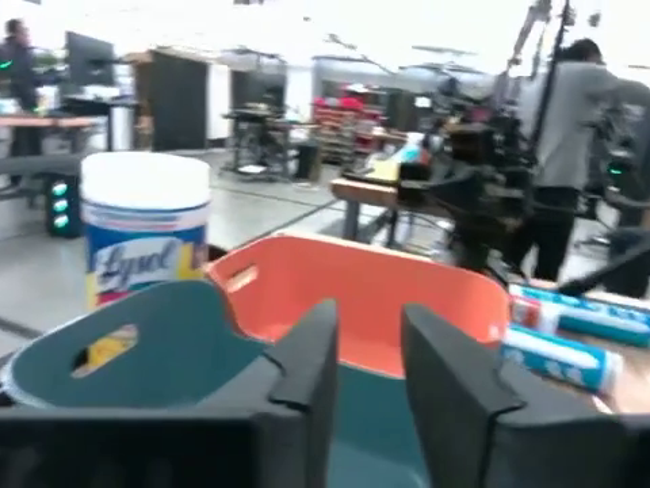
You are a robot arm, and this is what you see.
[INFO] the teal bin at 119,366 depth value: 33.7 cm.
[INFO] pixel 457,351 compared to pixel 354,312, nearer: Pixel 457,351.
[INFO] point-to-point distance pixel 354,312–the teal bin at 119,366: 29.3 cm.
